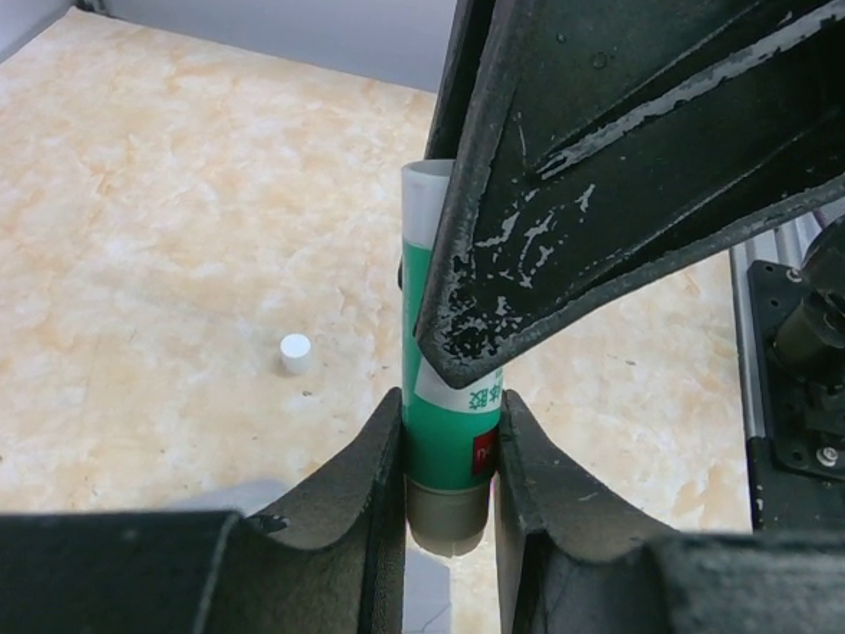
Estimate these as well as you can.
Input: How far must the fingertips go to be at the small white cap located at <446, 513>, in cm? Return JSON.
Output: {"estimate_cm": 3.1}
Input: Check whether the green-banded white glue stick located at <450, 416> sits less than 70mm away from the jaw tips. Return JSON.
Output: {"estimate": true}
